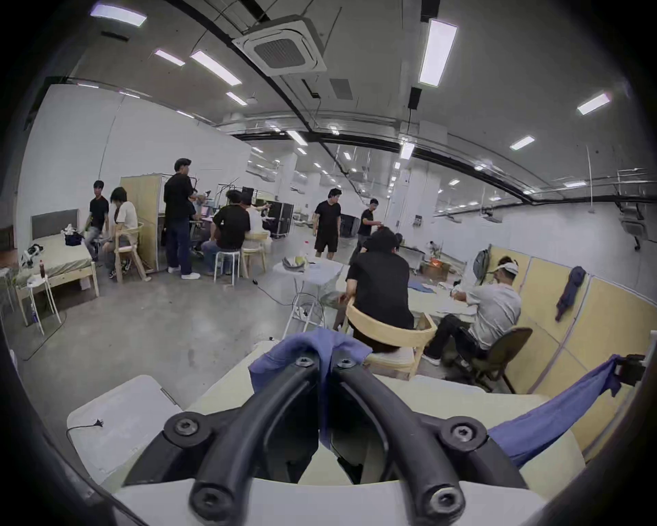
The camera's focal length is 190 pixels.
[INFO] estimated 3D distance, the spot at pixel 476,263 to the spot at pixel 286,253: 411 cm
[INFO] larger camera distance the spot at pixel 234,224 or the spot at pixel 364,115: the spot at pixel 364,115
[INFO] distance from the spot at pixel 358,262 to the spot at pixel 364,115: 641 cm
